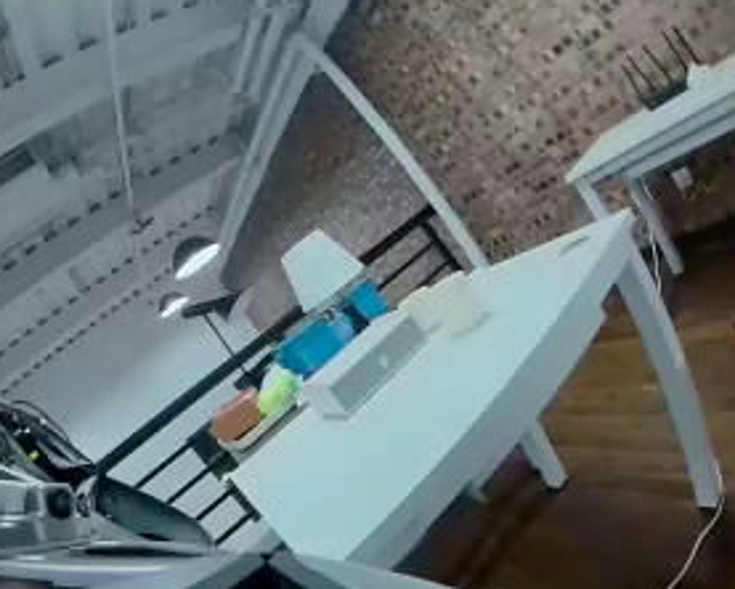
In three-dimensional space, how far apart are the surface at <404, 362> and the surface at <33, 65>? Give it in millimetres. around 2542 mm
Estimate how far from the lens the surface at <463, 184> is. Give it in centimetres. around 281.0 cm
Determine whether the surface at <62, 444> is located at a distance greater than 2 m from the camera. nope
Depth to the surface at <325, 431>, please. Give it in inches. around 28.1 in
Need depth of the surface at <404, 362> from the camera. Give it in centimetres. around 79.1 cm
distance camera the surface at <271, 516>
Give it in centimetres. around 50.0 cm
